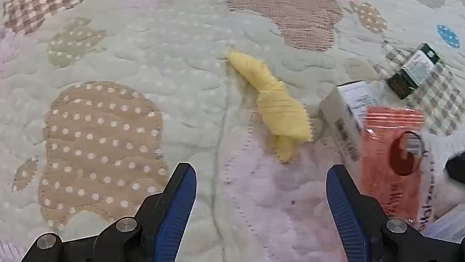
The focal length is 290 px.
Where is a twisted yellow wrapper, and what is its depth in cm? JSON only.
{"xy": [276, 108], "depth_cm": 19.2}
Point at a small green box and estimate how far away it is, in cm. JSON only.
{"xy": [413, 70], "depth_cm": 23.3}
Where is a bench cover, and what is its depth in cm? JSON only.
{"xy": [116, 59], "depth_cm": 20.6}
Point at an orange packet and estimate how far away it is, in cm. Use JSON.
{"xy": [392, 166], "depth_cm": 15.2}
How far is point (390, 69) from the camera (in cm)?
25.7
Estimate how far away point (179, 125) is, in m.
0.190
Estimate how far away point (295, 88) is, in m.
0.223
